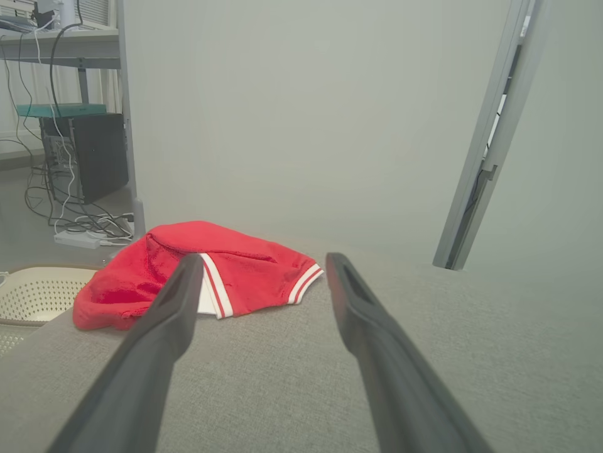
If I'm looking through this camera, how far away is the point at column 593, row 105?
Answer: roughly 642 mm
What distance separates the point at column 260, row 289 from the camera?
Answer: roughly 341 mm
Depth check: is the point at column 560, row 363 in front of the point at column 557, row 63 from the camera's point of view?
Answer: yes
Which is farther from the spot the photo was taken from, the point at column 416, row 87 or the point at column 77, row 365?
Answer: the point at column 416, row 87
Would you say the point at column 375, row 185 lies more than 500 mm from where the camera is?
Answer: yes
